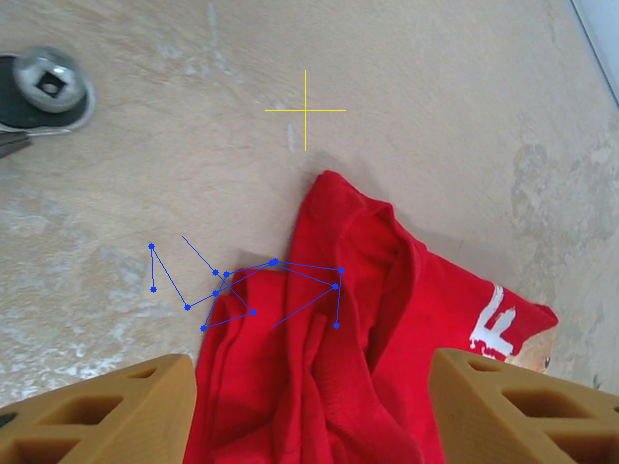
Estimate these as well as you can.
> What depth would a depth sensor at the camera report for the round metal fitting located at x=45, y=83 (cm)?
11.7 cm
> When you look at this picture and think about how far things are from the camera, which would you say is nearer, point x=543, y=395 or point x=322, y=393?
point x=543, y=395
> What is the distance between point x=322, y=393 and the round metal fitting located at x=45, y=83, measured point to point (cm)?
16.9 cm
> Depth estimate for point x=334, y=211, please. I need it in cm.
18.6 cm
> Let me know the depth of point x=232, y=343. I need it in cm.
17.6 cm
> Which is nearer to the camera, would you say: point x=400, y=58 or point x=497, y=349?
point x=400, y=58
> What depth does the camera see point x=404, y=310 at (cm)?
20.9 cm
